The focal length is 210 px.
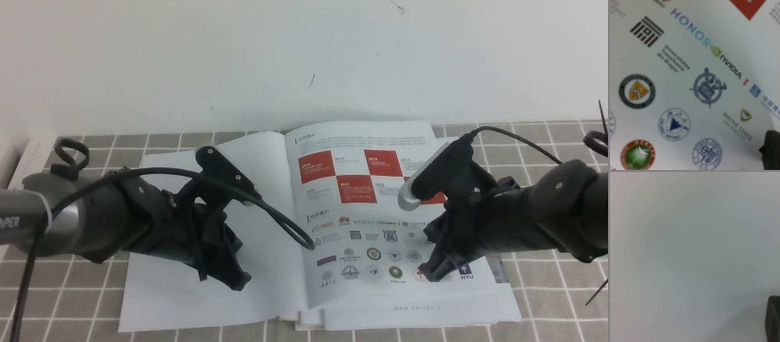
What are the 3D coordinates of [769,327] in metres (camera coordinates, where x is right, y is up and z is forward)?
(0.037, -0.035, 0.105)

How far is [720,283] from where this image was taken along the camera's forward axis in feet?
0.386

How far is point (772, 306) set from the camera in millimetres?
102

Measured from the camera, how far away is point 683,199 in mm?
132

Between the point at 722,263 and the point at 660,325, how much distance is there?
49 mm

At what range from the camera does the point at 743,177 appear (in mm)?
127

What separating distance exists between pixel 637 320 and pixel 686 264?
4.2 centimetres

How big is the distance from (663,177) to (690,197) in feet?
0.076

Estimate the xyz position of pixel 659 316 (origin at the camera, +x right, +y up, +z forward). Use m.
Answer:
(-0.020, -0.033, 0.121)

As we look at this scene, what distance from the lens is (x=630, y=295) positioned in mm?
126

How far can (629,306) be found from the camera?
0.410 ft

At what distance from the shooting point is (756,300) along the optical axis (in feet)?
0.370

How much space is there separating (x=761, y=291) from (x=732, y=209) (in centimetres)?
4.9

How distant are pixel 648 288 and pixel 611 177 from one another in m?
0.078

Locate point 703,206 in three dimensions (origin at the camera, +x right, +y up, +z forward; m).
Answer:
(0.005, 0.030, 0.128)

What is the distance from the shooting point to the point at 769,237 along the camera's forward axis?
11.8 cm

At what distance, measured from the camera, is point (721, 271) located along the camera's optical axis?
11.9 cm

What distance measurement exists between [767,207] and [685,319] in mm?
77
